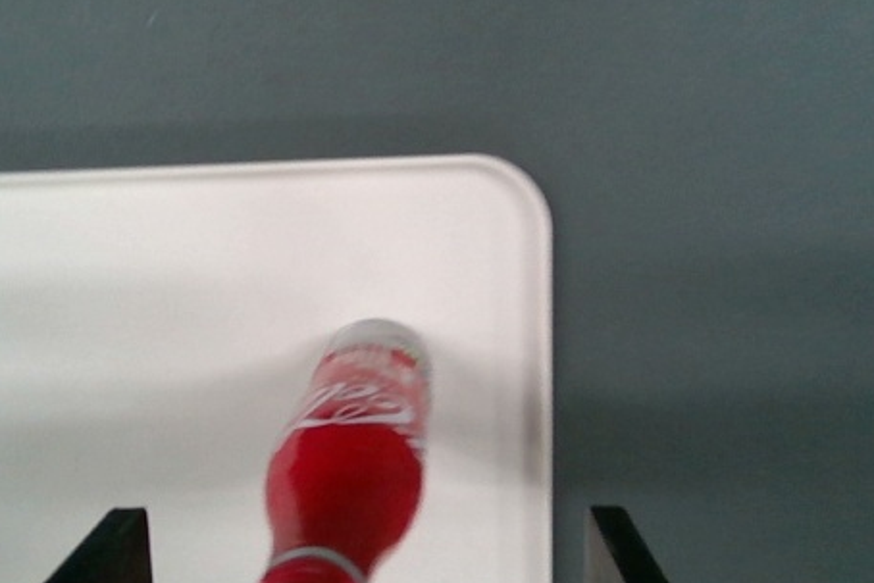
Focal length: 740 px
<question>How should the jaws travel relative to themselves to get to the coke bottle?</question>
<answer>left by 0.6cm, down by 1.2cm, forward by 1.7cm</answer>
